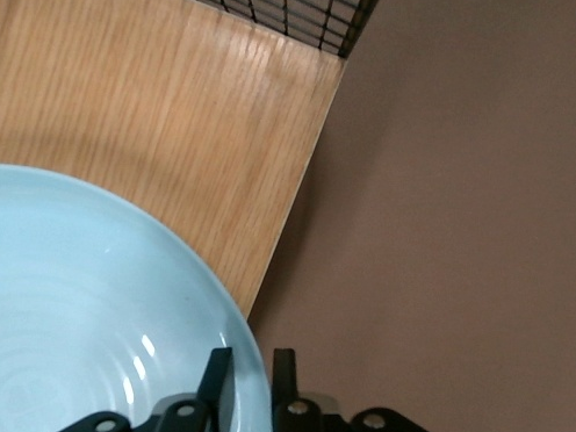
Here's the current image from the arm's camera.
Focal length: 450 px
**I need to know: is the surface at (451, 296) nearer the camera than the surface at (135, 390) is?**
No

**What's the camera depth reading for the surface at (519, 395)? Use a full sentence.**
Measured from the camera, the surface at (519, 395) is 33.8 centimeters away.

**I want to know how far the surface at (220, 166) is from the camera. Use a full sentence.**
The camera sees the surface at (220, 166) at a depth of 15.6 centimeters.

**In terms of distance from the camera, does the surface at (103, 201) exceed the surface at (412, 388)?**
No

